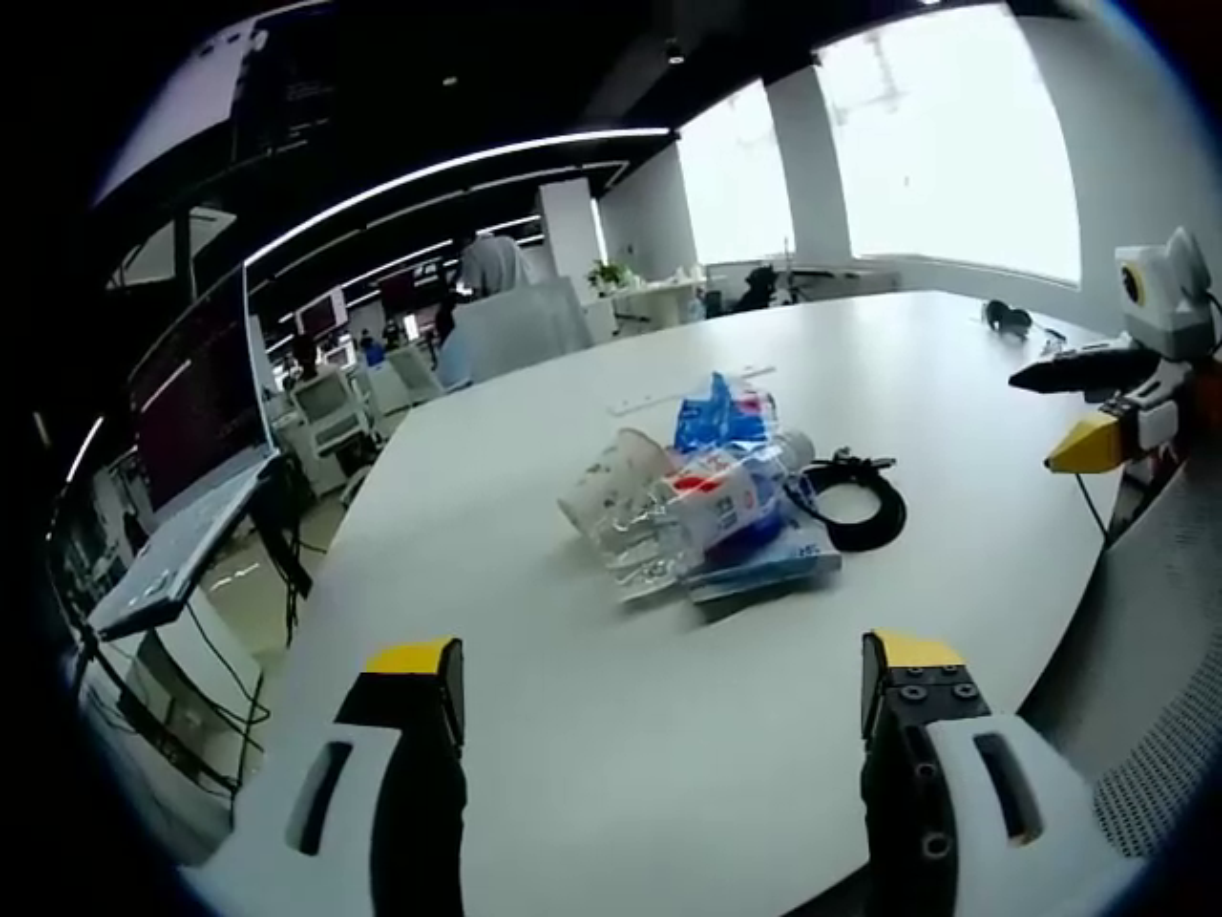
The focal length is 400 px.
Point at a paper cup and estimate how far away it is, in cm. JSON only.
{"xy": [634, 459], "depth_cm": 30.7}
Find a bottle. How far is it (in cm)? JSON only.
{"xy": [728, 491], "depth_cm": 26.3}
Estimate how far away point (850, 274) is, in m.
2.18
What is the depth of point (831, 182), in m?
2.22
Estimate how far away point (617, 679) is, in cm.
21.4
